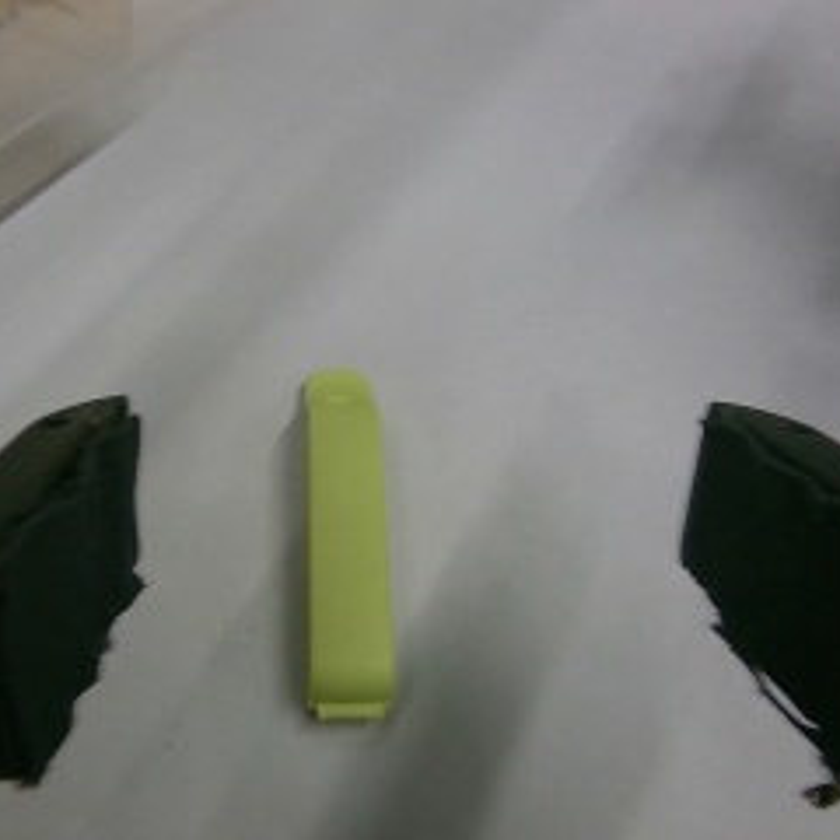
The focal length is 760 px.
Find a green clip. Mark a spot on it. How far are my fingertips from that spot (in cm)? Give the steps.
Where the fingertips would meet: pixel (412, 464), depth ≈ 11.2 cm
Green clip: pixel (348, 540), depth ≈ 12.6 cm
Forward = object depth - fingertip depth = 12.6 - 11.2 = 1.4 cm
Right of the fingertips ≈ -0.9 cm
Down from the fingertips ≈ 1.4 cm
Distance = √(forward² + right² + down²) = √(1.4² + (-0.9)² + 1.4²) = 2.2 cm
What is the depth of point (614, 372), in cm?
16.8
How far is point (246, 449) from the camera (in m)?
0.146
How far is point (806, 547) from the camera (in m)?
0.075
